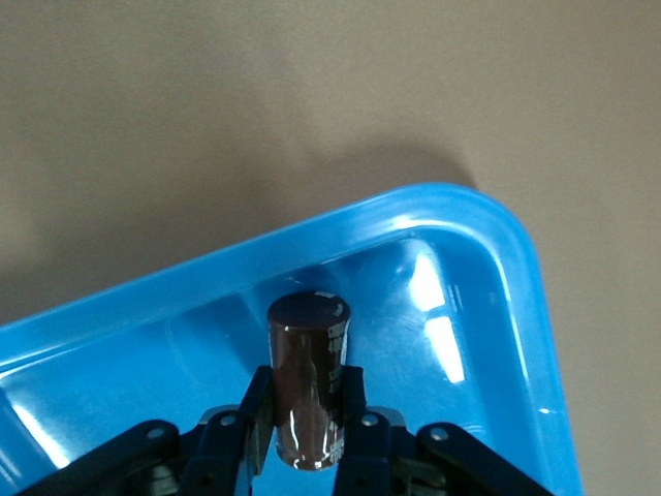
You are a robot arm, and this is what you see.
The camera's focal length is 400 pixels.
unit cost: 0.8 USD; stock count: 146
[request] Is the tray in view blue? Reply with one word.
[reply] Yes
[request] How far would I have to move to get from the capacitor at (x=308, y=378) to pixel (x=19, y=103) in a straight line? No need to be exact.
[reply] 5 in or so.
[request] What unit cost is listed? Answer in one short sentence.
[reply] The listed unit cost is 0.8 USD.
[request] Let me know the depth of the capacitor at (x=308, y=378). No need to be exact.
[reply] The camera is 5 in from the capacitor at (x=308, y=378).
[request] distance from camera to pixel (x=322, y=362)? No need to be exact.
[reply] 5 in.
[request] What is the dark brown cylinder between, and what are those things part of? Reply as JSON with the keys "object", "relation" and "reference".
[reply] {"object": "dark brown cylinder", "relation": "between", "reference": "black gripper fingers"}
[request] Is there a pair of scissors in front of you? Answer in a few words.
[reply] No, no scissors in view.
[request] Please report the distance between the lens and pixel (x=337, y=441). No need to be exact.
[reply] The depth is 6 in.
